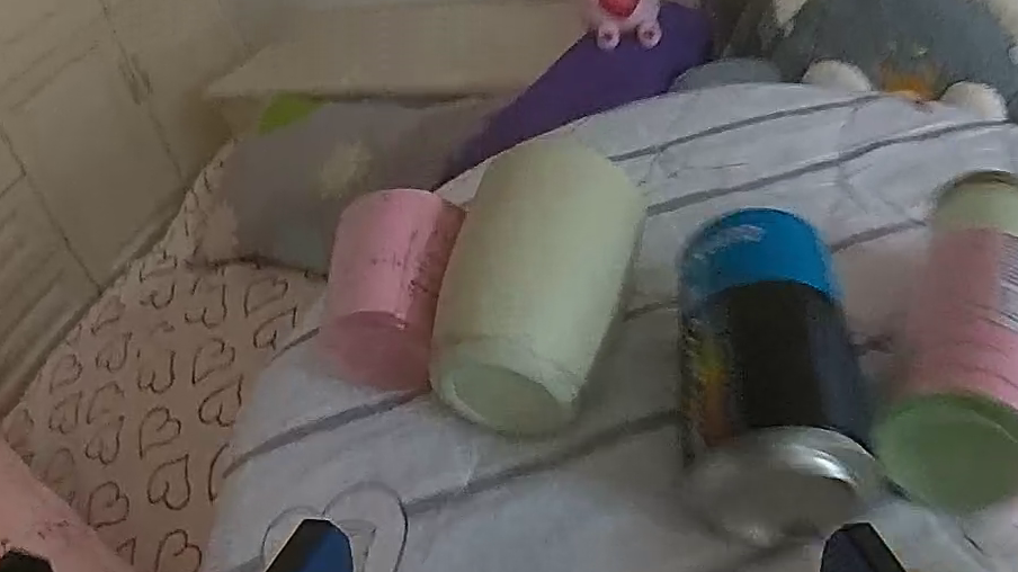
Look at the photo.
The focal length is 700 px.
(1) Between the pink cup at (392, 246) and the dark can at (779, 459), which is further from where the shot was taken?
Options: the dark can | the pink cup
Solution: the pink cup
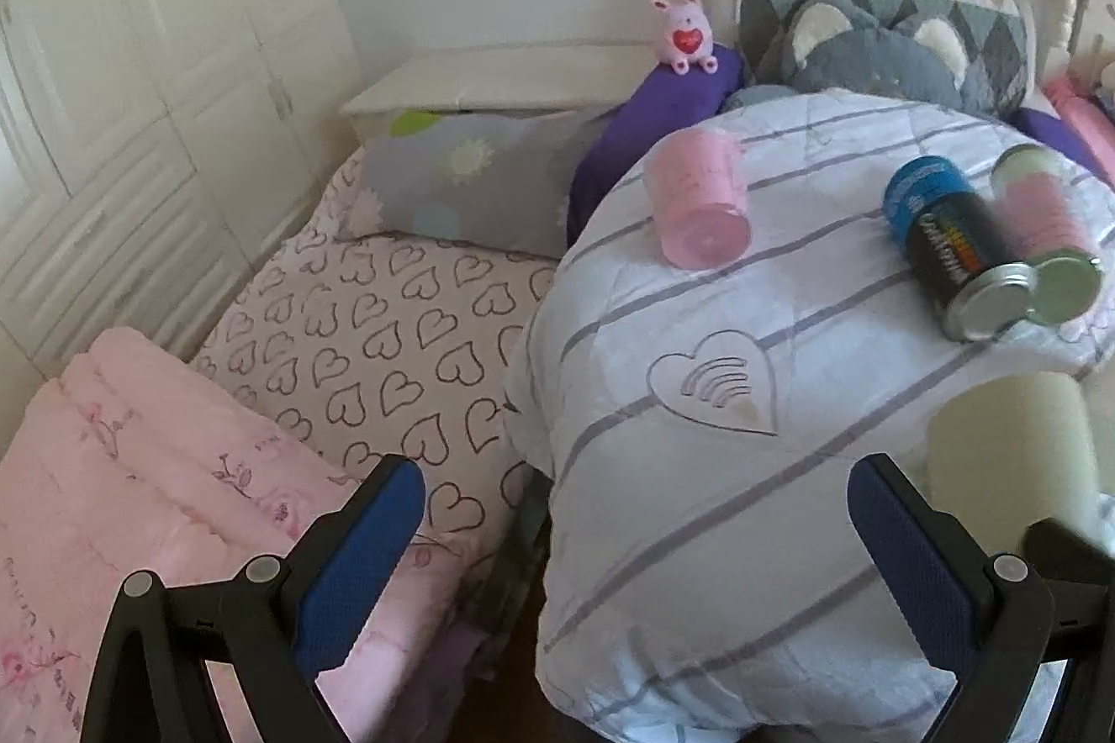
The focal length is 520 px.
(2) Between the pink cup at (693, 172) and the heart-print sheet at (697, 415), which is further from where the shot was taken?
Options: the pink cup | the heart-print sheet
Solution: the pink cup
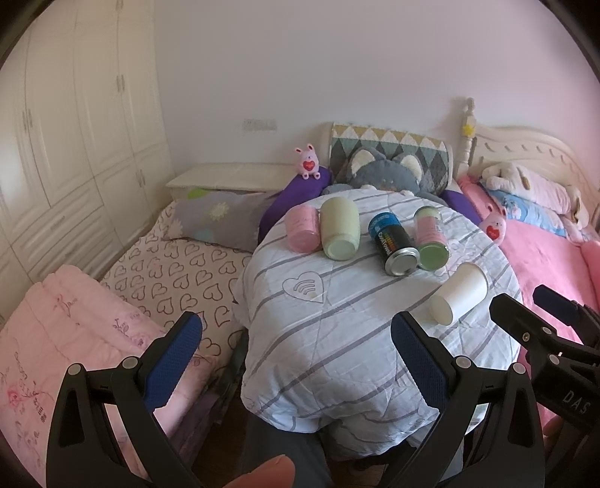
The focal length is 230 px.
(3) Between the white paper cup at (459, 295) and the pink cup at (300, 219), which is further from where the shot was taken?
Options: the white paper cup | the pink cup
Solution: the pink cup
